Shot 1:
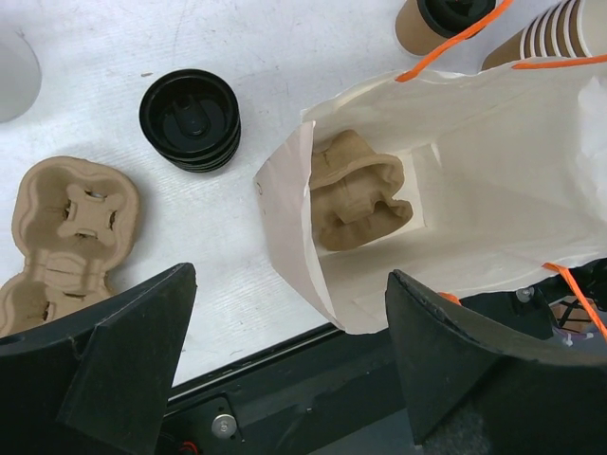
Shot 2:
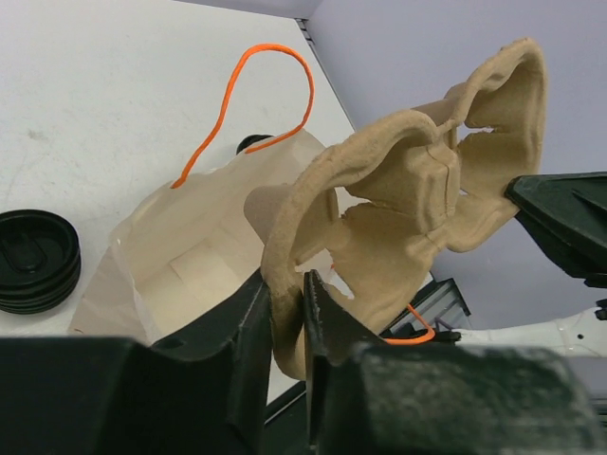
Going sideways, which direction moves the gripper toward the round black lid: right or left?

Left

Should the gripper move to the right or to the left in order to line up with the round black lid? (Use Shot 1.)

Left

